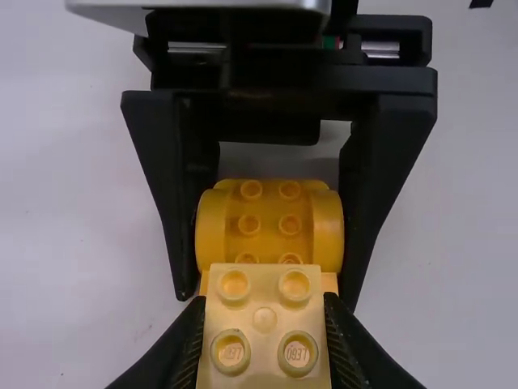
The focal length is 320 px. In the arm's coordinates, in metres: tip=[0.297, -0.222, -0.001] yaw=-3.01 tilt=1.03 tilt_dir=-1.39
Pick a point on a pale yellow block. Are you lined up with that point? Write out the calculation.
Pale yellow block: at (265, 321)
Spot straight below the gripper: (267, 312)
Offset right in the picture ≈ -0.001 m
Offset up in the picture ≈ -0.004 m
Picture right, in the arm's axes = (cos(yaw), sin(yaw)) = (cos(-3.01), sin(-3.01)) = (-0.991, -0.131)
Picture up, in the arm's axes = (-sin(yaw), cos(yaw)) = (0.131, -0.991)
Move = offset right × picture right + offset up × picture up = -0.001 × (-0.991, -0.131) + (-0.004) × (0.131, -0.991) = (0.000, 0.004) m
New position = tip + move = (0.297, -0.222) + (0.000, 0.004) = (0.297, -0.218) m
Length of the move = √(0.000² + 0.004²) = 0.004 m
Lined up (within 0.02 m)? 0.004 < 0.02, so yes
